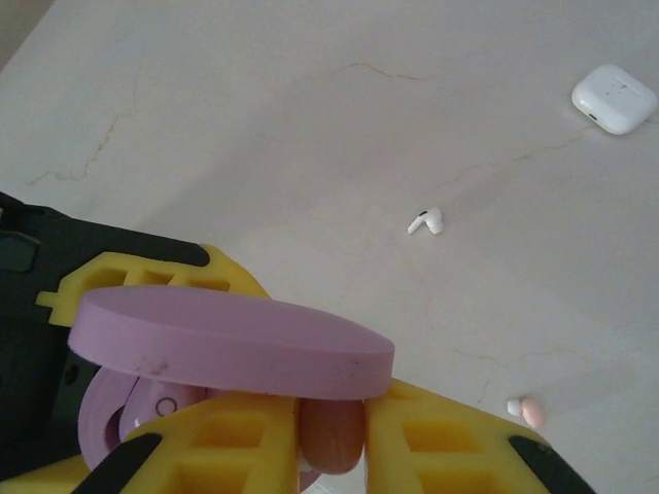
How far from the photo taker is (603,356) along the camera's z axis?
311 millimetres

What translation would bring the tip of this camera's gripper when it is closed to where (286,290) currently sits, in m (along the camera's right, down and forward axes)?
(-0.039, 0.006, 0.278)

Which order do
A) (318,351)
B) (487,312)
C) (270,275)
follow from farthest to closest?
(270,275) → (487,312) → (318,351)

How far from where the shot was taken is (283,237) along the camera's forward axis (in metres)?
0.38

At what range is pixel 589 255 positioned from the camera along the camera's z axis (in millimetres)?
328

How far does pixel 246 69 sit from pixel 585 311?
39.7 cm

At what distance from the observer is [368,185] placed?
37.9 centimetres

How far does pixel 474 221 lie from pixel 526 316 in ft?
0.29

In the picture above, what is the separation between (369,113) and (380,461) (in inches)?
14.62

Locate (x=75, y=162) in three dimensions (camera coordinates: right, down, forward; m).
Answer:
(-0.284, -0.096, 0.453)

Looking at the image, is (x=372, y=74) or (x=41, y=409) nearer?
(x=41, y=409)

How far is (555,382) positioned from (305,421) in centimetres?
30.2

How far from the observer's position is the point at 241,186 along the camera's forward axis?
404 mm

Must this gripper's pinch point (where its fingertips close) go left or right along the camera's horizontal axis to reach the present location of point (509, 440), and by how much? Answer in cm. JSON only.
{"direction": "right", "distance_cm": 2.7}

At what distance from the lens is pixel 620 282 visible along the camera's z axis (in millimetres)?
320

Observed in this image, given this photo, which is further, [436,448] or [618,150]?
[618,150]

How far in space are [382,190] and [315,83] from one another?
5.39 inches

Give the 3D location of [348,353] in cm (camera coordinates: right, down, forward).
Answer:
(0.3, 1.7, 6.6)

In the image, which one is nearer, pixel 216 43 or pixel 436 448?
pixel 436 448

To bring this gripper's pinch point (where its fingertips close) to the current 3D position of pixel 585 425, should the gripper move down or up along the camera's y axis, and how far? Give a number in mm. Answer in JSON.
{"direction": "down", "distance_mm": 102}

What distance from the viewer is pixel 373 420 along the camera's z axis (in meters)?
0.07

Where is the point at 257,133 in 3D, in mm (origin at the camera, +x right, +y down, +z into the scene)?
(-71, -117, 414)

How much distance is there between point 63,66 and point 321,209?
0.38m

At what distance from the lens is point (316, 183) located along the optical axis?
15.32 inches

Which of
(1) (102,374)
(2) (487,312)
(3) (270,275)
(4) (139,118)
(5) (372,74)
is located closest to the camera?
(1) (102,374)

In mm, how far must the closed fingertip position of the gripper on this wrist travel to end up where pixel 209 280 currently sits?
43

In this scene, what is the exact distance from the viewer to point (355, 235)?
0.37 m
